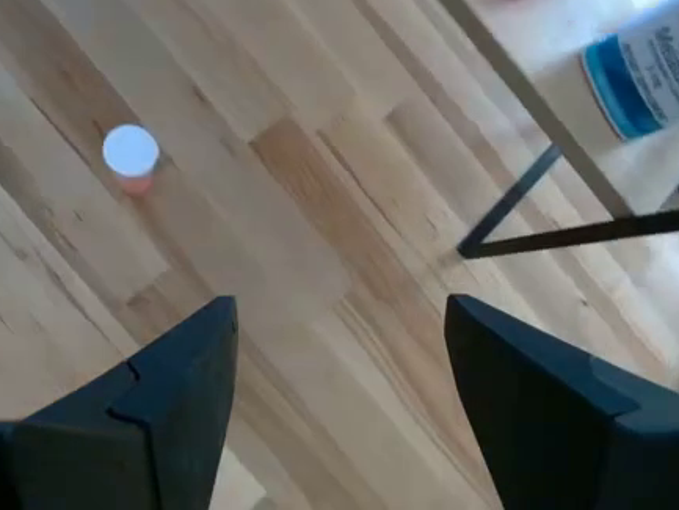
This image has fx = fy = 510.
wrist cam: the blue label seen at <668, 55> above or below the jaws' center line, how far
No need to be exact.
Up by 5 centimetres

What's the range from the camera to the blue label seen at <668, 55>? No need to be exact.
19 centimetres

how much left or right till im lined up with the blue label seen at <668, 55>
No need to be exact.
Right by 13 centimetres

